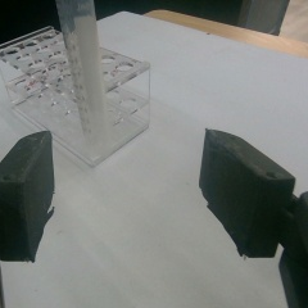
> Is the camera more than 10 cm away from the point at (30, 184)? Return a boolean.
false
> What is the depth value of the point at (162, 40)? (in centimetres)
46.0 cm
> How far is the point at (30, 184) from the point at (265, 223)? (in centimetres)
6.5 cm
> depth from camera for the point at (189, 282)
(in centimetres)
18.6 cm
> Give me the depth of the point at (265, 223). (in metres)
0.082 m
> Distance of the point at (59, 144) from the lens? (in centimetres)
27.6 cm
